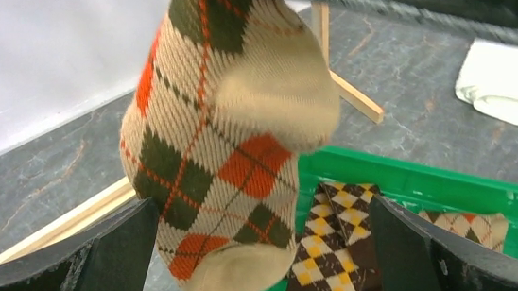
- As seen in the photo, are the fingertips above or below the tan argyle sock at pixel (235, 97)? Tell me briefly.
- In the photo, the fingertips are below the tan argyle sock at pixel (235, 97).
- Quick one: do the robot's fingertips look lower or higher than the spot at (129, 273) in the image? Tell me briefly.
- The robot's fingertips are higher in the image.
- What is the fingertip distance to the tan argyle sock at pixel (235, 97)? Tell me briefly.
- 0.052 m.
